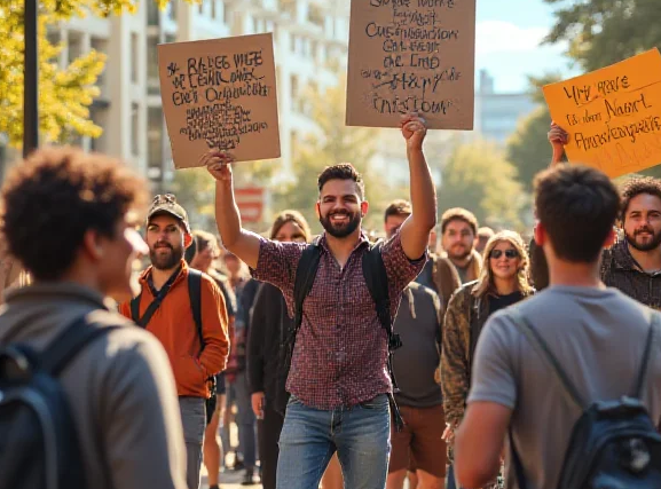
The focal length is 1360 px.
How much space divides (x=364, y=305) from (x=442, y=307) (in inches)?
163

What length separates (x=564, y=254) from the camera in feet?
12.1

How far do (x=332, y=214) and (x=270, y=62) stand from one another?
107 centimetres

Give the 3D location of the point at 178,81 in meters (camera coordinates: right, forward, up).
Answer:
(-0.82, 7.34, 0.88)

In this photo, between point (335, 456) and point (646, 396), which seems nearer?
point (646, 396)

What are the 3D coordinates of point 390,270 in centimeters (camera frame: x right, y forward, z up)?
(29, 656, -13)

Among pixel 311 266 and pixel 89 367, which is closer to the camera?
pixel 89 367

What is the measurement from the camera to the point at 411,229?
633 centimetres

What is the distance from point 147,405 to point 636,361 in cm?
139

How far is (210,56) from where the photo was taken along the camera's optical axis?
7348 millimetres

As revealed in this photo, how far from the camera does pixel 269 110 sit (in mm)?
7204

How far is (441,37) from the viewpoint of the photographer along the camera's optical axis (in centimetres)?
699

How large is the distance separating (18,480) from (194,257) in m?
8.21

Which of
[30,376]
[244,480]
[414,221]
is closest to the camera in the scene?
[30,376]

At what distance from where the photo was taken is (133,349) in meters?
3.00

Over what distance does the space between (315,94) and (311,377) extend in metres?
57.5

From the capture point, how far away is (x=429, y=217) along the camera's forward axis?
629 centimetres

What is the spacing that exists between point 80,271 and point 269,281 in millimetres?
3558

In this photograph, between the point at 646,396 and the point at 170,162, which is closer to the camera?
the point at 646,396

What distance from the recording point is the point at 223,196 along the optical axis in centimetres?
660

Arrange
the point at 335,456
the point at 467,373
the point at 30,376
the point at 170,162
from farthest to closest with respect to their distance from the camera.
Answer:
the point at 170,162
the point at 335,456
the point at 467,373
the point at 30,376

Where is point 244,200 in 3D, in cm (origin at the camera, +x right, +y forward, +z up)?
(-165, 2616, 84)

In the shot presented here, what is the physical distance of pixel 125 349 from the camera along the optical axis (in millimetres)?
2989
